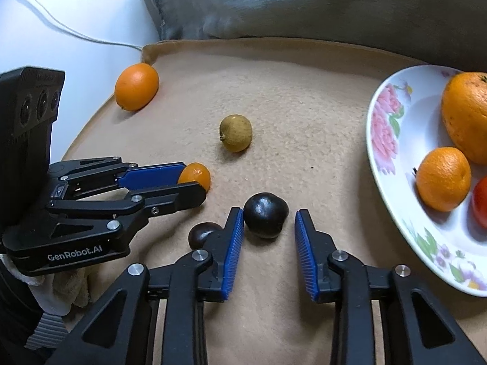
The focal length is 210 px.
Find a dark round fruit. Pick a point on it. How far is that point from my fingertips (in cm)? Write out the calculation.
Where the fingertips would meet: pixel (268, 219), depth ≈ 12.9 cm
Dark round fruit: pixel (266, 214), depth ≈ 11.3 cm
Ahead = object depth - fingertip depth = 11.3 - 12.9 = -1.6 cm
Right of the fingertips ≈ -0.2 cm
Down from the fingertips ≈ -0.8 cm
Total distance = √(ahead² + right² + down²) = √((-1.6)² + (-0.2)² + (-0.8)²) = 1.8 cm
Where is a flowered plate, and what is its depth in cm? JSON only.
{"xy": [386, 135], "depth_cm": 11.5}
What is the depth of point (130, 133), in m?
0.237
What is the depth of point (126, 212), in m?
0.095
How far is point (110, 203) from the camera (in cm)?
9.4
